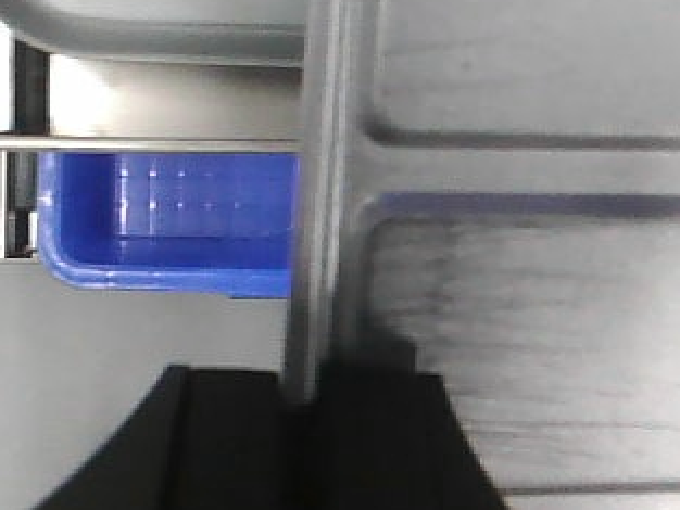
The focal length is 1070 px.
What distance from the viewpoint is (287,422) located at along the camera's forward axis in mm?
107

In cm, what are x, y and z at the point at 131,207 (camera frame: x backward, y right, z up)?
(-84.7, -16.7, 3.8)

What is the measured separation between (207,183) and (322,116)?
77.6 cm

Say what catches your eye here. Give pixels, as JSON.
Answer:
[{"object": "blue box", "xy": [164, 211]}]

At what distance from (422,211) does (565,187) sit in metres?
0.019

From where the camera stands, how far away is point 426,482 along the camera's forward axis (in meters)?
0.095

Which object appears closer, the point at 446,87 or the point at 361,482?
the point at 361,482

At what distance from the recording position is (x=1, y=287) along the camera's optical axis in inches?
39.35

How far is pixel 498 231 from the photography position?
133 millimetres

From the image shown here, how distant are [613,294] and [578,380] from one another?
12 mm

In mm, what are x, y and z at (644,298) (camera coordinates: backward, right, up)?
(-141, 39, -6)

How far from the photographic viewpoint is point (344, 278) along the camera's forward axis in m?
0.128

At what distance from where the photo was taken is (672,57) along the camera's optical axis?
13.5 centimetres

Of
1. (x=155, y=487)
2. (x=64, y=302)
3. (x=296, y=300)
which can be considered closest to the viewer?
(x=155, y=487)

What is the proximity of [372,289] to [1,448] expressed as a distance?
0.939 meters

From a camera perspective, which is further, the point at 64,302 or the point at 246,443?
the point at 64,302

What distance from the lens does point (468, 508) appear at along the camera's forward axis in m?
0.091

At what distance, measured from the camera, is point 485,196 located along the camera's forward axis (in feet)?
0.431
